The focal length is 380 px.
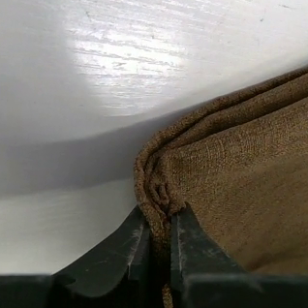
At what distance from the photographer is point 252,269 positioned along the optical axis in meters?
0.247

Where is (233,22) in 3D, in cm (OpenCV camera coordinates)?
(3.0, -4.9, 14.1)

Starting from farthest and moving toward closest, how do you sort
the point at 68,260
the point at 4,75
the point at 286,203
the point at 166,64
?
the point at 286,203
the point at 68,260
the point at 166,64
the point at 4,75

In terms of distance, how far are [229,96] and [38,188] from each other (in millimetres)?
85

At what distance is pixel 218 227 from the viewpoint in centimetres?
19.2

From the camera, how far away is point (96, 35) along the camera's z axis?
12.1 cm

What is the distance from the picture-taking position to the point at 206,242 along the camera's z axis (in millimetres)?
97

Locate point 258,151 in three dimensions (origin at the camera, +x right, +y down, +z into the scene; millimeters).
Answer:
(45, -1, 162)

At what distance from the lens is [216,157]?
15.4 centimetres

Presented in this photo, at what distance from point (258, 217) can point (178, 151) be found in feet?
0.279

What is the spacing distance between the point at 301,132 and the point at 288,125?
0.40 inches

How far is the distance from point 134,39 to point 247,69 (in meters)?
0.054

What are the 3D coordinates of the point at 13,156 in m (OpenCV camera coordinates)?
(-0.048, 0.001, 0.134)

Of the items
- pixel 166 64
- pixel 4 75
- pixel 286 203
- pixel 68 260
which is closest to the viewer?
pixel 4 75

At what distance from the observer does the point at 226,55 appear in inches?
5.81

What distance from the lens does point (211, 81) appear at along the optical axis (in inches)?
6.00

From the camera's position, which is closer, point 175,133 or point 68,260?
point 175,133

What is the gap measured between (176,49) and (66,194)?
71 millimetres

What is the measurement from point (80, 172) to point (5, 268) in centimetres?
5.4

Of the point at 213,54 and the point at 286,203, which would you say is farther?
the point at 286,203

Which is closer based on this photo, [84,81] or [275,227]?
[84,81]

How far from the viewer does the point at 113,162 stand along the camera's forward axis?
154 mm

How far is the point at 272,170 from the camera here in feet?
0.605
